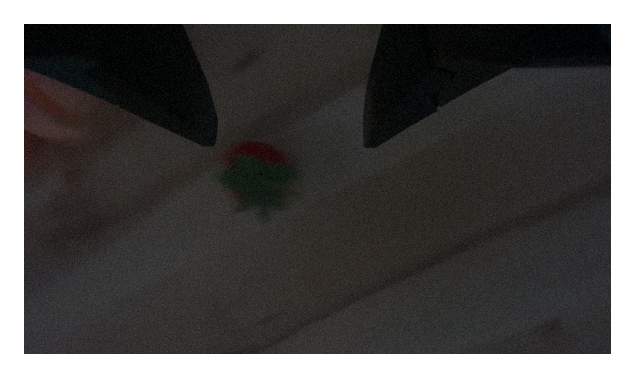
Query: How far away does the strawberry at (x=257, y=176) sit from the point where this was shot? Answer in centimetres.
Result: That's 14.8 cm.
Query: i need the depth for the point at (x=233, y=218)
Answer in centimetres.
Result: It's about 18.1 cm away.
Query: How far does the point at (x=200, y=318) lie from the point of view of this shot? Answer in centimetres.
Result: Looks like 18.2 cm.
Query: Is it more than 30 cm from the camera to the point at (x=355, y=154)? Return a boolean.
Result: False
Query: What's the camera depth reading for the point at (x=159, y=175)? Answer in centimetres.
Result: Somewhere near 19.9 cm.
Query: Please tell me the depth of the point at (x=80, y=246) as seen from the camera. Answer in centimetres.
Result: I'd say 21.4 cm.
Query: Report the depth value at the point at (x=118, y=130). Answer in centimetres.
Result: That's 21.2 cm.
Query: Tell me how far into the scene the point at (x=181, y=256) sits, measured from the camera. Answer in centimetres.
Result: That's 18.9 cm.
